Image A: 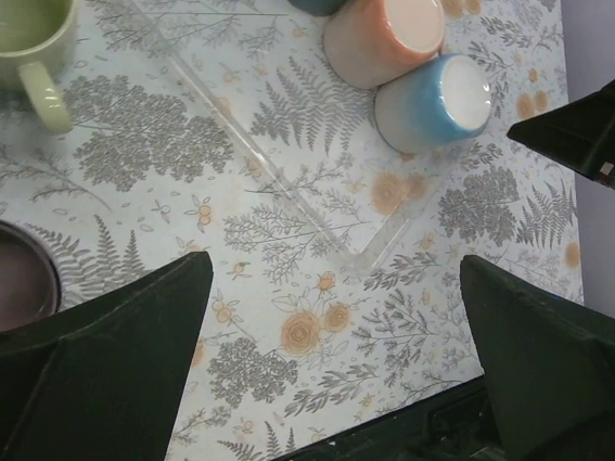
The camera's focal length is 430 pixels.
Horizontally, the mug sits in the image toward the right.
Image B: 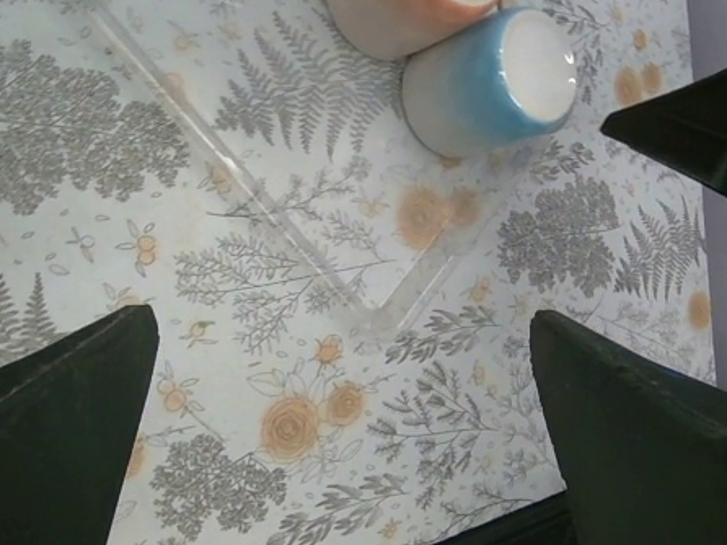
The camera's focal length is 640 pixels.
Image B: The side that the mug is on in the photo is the right.
